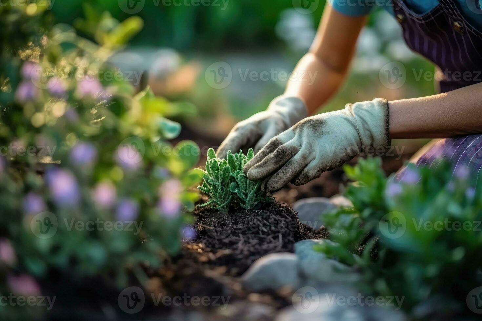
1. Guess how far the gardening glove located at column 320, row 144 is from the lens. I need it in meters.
Around 0.850 meters.
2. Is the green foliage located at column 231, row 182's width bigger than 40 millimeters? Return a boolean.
True
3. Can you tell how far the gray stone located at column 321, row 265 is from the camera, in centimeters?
Around 71.3 centimeters.
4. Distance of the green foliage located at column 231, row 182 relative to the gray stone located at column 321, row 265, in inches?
Around 8.3 inches.
